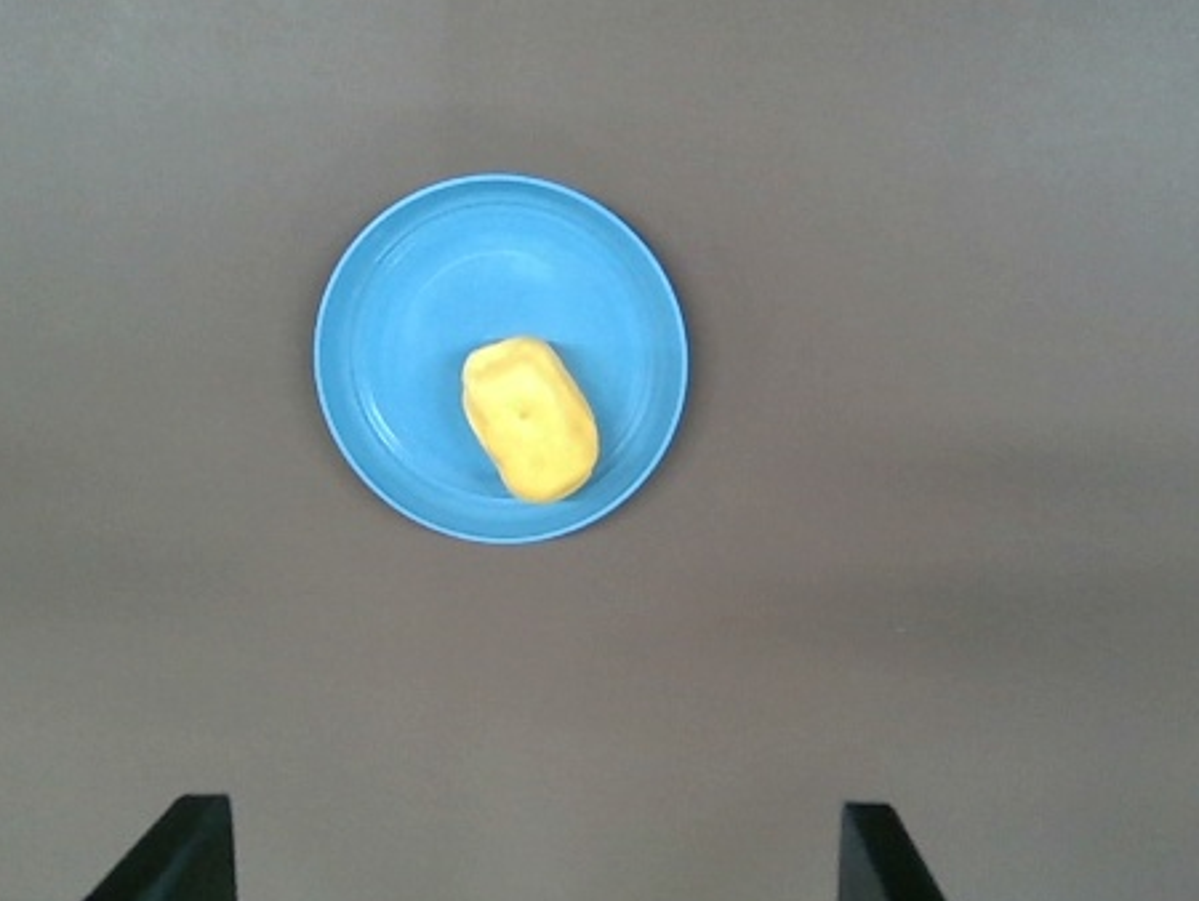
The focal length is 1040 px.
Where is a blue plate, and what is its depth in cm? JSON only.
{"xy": [480, 259], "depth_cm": 55.5}
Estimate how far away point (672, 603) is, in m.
0.60
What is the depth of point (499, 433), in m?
0.53
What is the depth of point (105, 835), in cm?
64.0
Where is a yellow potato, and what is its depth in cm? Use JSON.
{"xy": [528, 411], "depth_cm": 52.9}
